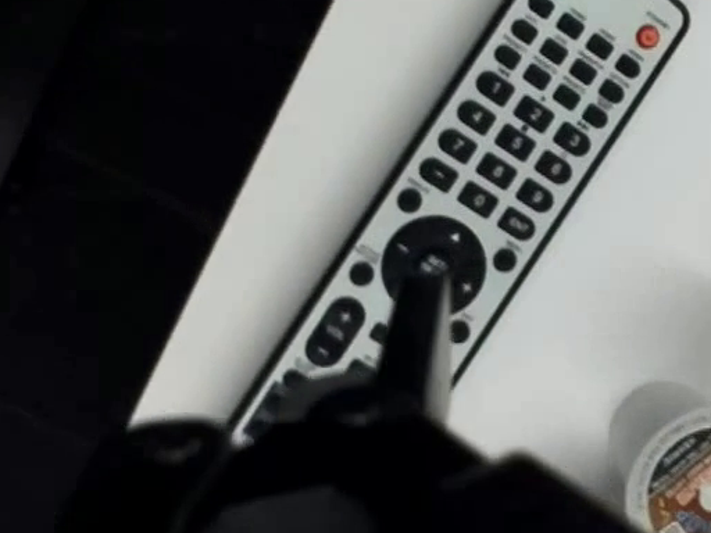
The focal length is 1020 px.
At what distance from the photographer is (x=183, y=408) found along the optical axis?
12.80 inches

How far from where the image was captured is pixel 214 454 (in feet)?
0.368

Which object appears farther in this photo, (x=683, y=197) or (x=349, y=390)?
(x=683, y=197)

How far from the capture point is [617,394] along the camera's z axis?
13.10 inches

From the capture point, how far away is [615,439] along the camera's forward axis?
0.326 meters

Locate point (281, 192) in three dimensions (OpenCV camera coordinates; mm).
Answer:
(-22, -23, 317)

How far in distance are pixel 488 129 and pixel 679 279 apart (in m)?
0.088

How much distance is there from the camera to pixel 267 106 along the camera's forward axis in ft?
3.230

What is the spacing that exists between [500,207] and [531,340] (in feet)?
0.170

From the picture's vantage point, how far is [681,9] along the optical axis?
289 millimetres

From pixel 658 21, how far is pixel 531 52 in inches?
1.57

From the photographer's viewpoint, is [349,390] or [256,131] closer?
[349,390]

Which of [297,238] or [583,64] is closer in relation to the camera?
[583,64]

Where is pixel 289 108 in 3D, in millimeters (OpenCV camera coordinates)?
(-19, -48, 313)

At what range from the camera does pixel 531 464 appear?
0.323 ft

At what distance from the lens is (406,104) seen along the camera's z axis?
0.313m

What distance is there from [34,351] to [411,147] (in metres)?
0.802
